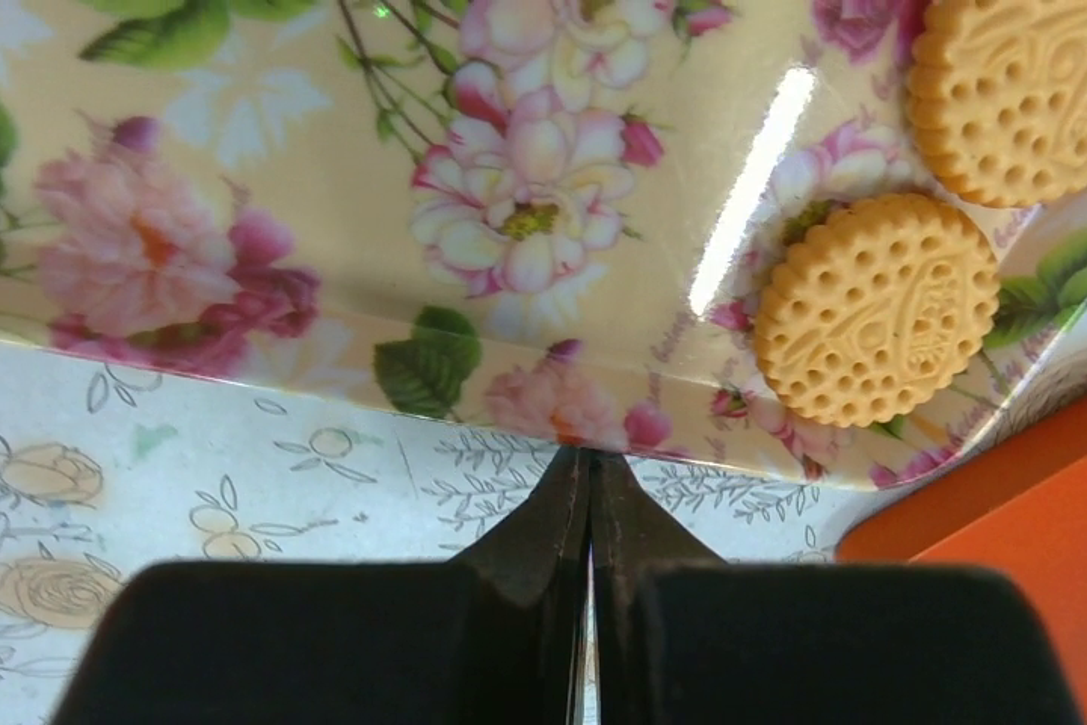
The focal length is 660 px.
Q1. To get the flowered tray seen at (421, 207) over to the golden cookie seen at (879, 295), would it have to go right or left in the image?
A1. Right.

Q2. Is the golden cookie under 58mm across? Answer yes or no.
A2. Yes.

